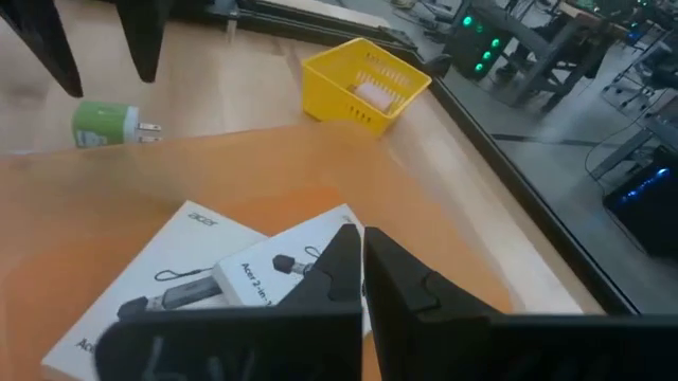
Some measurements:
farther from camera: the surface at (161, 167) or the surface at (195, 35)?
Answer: Checking the surface at (161, 167) against the surface at (195, 35), the farther from the camera turns out to be the surface at (195, 35).
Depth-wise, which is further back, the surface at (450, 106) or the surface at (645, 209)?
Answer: Of the surface at (450, 106) and the surface at (645, 209), the one with the larger depth is the surface at (645, 209).
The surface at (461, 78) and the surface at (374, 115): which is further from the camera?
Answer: Out of the surface at (461, 78) and the surface at (374, 115), the one further from the camera is the surface at (461, 78).
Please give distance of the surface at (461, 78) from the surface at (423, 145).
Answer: The straight-line distance between the surface at (461, 78) and the surface at (423, 145) is 3.059 m.
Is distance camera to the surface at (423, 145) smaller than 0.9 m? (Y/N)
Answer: Y
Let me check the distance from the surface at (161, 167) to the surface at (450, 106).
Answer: Measured point to point, the surface at (161, 167) and the surface at (450, 106) are 0.418 m apart.
